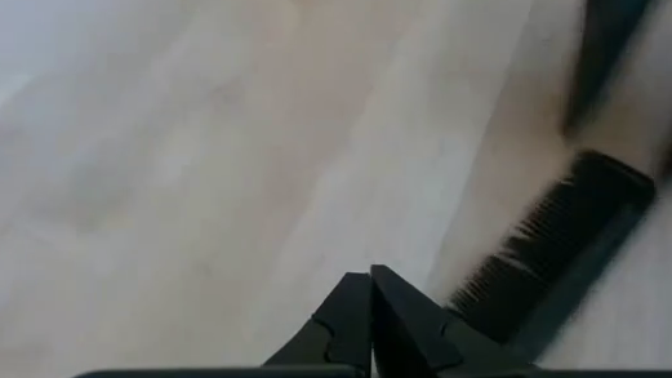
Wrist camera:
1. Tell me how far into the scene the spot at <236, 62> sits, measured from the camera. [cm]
It's 17.9 cm away.
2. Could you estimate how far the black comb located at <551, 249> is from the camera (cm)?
It's 12.8 cm away.
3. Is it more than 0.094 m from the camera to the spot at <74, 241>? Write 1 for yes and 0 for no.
1
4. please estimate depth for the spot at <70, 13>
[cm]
Roughly 20.2 cm.
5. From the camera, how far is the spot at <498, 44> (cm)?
Somewhere near 17.7 cm.
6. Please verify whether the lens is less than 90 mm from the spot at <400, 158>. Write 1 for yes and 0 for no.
0
